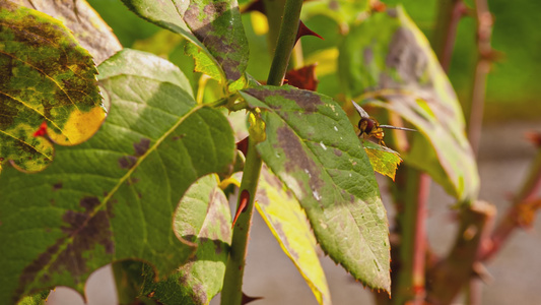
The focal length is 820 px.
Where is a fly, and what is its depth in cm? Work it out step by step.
Pixel: (373, 126)
Endpoints: (351, 102), (416, 130)
Size in pixels = sqrt((416 - 351)^2 + (130 - 102)^2) = 71 px
True size: about 1.7 cm
Depth = focal length * true size / size in pixels = 820 * 1.7 / 71 = 19.6 cm
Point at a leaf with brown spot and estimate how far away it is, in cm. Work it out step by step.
Pixel: (326, 177)
Endpoints: (275, 87), (387, 289)
Size in pixels = sqrt((387 - 275)^2 + (289 - 87)^2) = 231 px
True size: about 4.4 cm
Depth = focal length * true size / size in pixels = 820 * 4.4 / 231 = 15.6 cm
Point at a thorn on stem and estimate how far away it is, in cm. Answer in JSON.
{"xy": [242, 205], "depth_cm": 17.7}
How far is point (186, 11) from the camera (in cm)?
17.6
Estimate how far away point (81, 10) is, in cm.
20.7
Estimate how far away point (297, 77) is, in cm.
23.3
